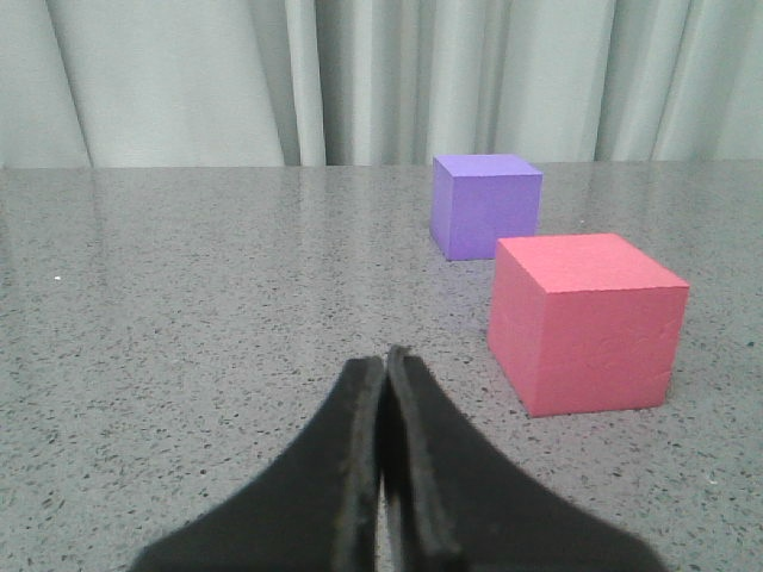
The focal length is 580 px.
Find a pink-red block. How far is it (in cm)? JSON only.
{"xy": [587, 312], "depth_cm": 23.0}
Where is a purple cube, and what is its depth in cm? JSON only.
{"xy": [485, 201], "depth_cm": 38.5}
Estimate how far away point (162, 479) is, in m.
0.21
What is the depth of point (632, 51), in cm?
64.3
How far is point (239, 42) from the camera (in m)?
0.58
